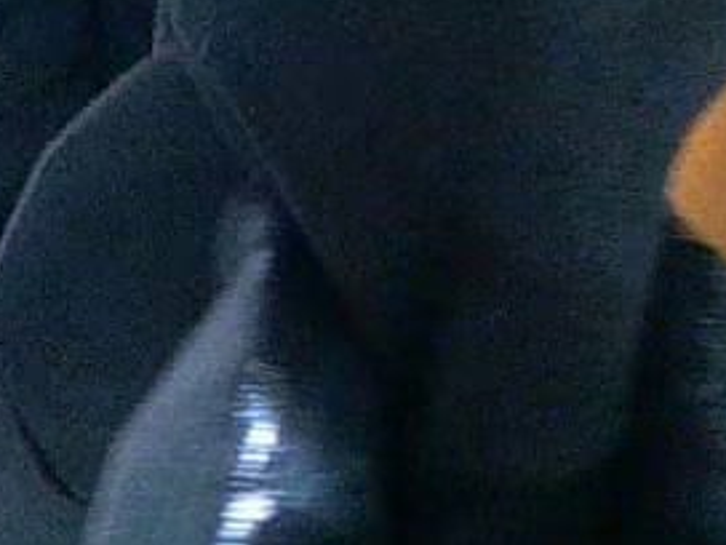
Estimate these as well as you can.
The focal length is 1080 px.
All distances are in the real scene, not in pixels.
How far does the spot at [721, 442] sit from the spot at [505, 324]? Answer in a sentence.
Going straight from the spot at [505, 324] to the spot at [721, 442] covers 1.3 cm.
How far does the spot at [529, 391] sit from the spot at [367, 44]? Answer in a sentence.
Going straight from the spot at [367, 44] to the spot at [529, 391] covers 2.2 cm.
How far does the spot at [556, 172] sit from the spot at [431, 292]? Answer in a sentence.
Going straight from the spot at [431, 292] to the spot at [556, 172] covers 1.0 cm.
I want to know how far the spot at [556, 172] is from the camera. Answer in a sentence.
From the look of it, the spot at [556, 172] is 6.0 cm from the camera.
